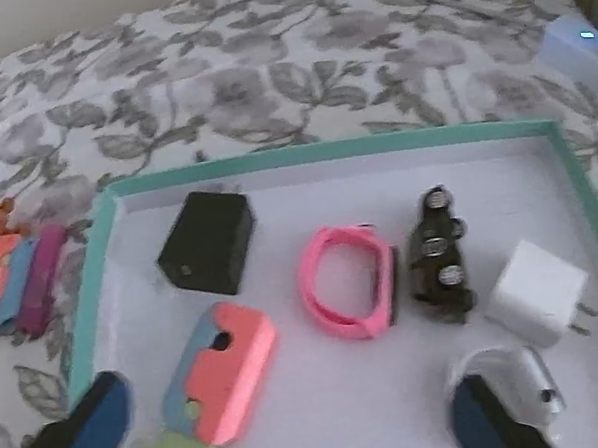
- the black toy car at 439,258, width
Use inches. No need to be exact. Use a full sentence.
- In reality, the black toy car at 439,258 is 1 inch wide.
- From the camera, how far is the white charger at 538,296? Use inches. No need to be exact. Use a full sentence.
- The white charger at 538,296 has a depth from the camera of 8 inches.
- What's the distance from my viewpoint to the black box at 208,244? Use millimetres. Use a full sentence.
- The black box at 208,244 has a depth from the camera of 240 millimetres.
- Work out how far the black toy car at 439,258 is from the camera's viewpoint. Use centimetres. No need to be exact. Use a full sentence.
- The camera sees the black toy car at 439,258 at a depth of 21 centimetres.
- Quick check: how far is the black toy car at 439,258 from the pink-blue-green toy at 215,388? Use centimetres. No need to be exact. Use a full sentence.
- The black toy car at 439,258 and the pink-blue-green toy at 215,388 sit about 12 centimetres from each other.
